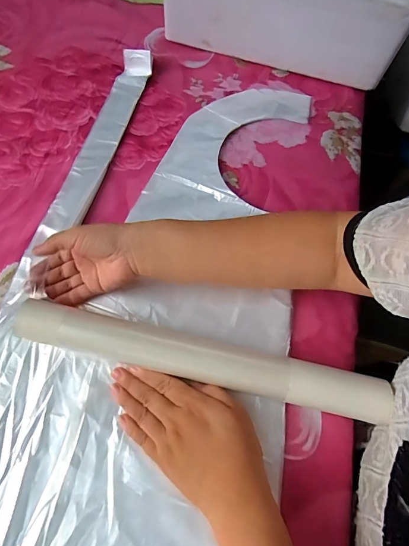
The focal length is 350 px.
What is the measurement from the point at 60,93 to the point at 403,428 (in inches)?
23.56

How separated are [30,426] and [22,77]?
500mm

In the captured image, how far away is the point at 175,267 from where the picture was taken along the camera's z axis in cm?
34.8

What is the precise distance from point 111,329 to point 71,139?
298 mm

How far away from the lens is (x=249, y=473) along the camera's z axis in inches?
12.21

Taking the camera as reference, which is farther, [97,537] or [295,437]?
[295,437]

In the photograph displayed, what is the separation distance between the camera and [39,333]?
1.156ft

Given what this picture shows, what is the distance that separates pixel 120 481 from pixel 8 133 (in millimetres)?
458

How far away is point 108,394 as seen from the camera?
0.368 metres

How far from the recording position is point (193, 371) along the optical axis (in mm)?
354

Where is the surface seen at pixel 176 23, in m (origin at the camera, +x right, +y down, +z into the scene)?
(-0.045, -0.403, 0.500)

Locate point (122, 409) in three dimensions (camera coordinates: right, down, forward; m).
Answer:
(-0.078, 0.125, 0.359)

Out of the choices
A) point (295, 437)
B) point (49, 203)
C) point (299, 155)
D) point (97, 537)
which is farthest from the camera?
point (299, 155)

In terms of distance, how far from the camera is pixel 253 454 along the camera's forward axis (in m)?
0.322

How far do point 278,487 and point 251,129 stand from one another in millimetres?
431

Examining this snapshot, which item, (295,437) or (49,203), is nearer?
(295,437)

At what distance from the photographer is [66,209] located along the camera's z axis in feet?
1.405

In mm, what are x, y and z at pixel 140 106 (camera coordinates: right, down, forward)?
(-100, -262, 508)

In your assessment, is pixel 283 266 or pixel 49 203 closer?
pixel 283 266

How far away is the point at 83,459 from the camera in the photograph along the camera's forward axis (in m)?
0.345

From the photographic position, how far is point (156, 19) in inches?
22.08

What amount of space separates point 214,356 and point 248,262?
0.096m

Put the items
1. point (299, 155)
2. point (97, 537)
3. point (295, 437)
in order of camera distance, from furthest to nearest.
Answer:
point (299, 155) → point (295, 437) → point (97, 537)
